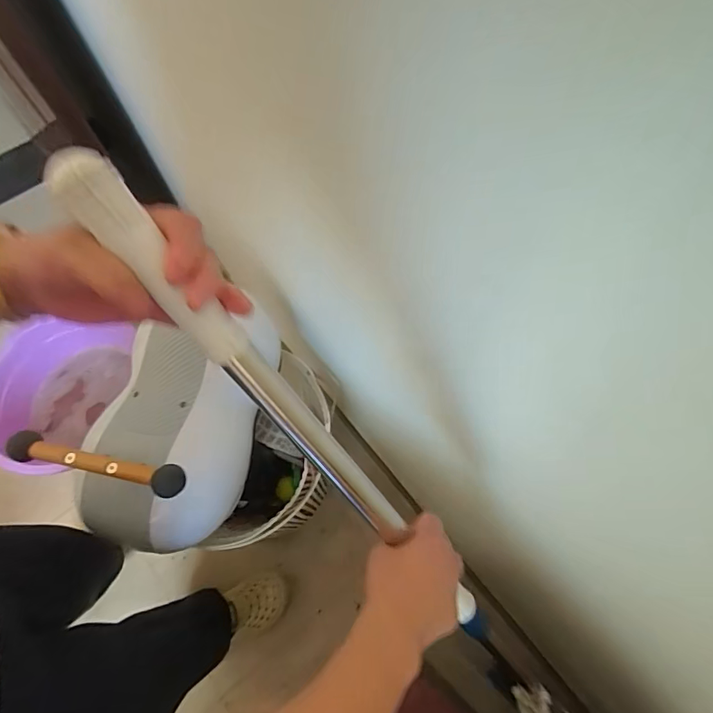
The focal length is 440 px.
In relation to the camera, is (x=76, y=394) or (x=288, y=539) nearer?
(x=288, y=539)

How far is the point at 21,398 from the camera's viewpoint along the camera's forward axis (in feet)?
3.872

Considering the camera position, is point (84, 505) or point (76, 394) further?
point (76, 394)

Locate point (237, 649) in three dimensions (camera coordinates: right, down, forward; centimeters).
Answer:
(-27.1, 66.6, 101.0)

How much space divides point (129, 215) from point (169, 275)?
3.5cm

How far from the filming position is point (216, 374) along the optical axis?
2.287 feet

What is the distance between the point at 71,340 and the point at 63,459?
829 mm

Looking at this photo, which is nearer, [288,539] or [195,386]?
[195,386]

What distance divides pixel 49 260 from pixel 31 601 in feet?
1.716

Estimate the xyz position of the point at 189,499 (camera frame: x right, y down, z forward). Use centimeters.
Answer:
(-25.5, 21.8, 67.9)

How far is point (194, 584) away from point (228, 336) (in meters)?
1.017

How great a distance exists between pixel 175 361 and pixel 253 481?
389 mm

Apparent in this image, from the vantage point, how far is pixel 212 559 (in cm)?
110.4

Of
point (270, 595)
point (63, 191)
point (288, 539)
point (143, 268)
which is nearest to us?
point (63, 191)

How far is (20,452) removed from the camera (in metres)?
0.557

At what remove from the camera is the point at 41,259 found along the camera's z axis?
0.234 meters

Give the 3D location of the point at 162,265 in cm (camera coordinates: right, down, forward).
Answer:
(-10.4, -4.9, 23.8)

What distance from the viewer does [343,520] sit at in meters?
1.111

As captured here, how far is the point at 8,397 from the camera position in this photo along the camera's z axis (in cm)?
116.6

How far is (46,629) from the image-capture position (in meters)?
0.542

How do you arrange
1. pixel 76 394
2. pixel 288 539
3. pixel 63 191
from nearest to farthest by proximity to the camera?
pixel 63 191 < pixel 288 539 < pixel 76 394

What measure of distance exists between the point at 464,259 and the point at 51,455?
1.976ft

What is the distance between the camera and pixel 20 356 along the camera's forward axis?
117.4 centimetres
